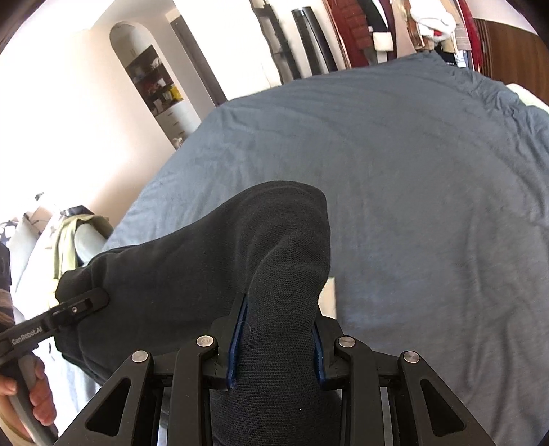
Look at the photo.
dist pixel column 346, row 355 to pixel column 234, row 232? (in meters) 0.099
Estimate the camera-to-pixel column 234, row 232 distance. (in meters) 0.141
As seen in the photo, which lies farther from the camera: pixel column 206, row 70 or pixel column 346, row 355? pixel column 206, row 70
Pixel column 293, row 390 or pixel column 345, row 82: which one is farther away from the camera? pixel column 345, row 82
